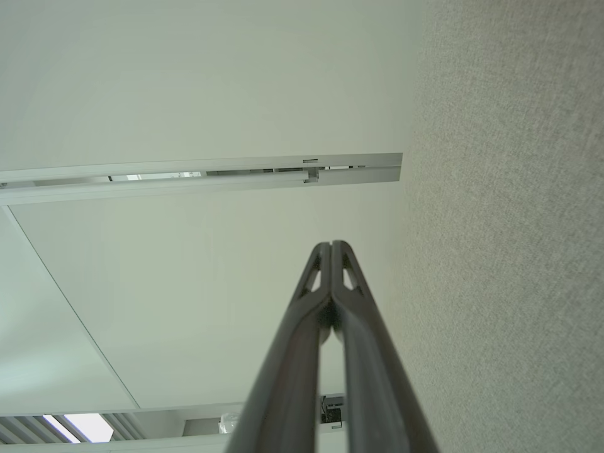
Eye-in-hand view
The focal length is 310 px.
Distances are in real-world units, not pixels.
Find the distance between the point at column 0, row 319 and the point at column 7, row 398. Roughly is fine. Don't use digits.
Fifty-two centimetres.
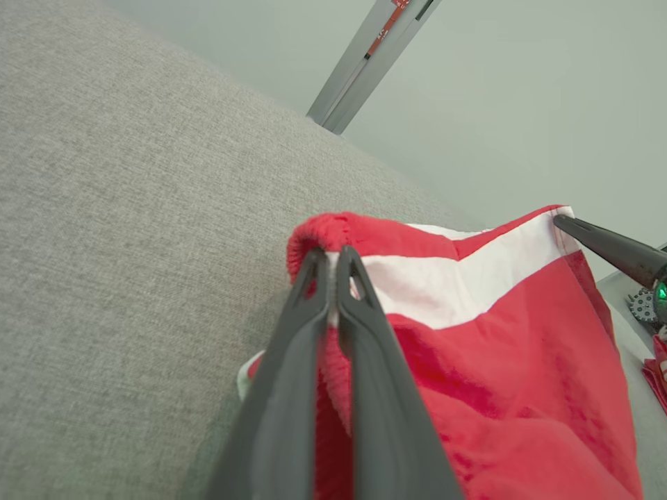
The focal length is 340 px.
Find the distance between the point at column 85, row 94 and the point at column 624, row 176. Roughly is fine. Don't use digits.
Ninety-seven centimetres.
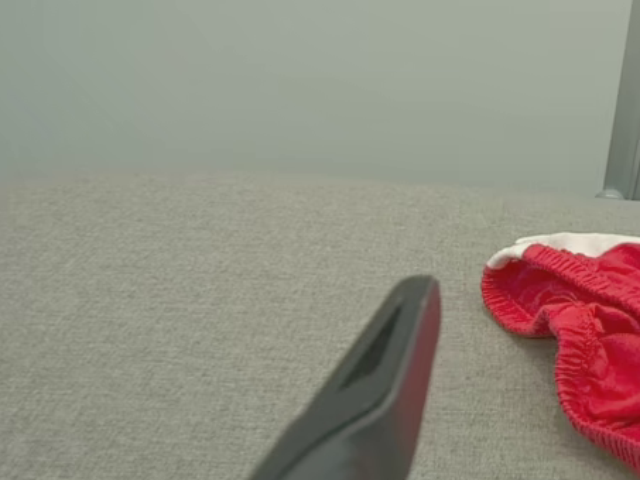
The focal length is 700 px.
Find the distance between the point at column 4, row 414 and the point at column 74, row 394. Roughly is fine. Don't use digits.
Two centimetres.
